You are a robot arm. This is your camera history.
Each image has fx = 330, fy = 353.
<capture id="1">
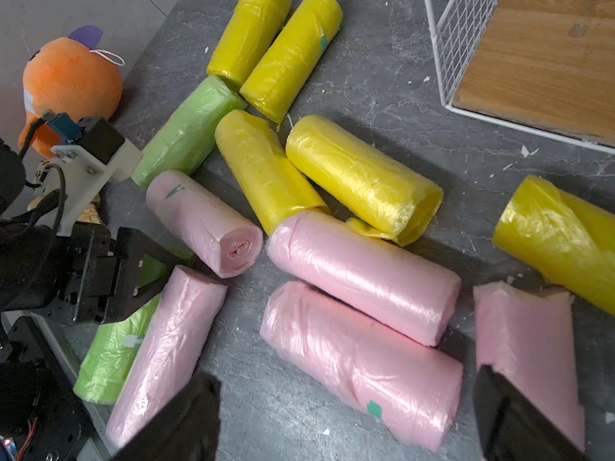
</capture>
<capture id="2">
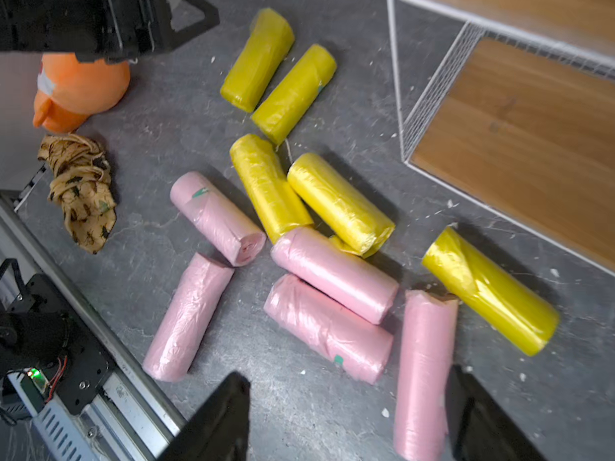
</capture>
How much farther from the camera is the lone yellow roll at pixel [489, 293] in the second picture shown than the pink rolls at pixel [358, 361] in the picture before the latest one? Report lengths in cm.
11.0 cm.
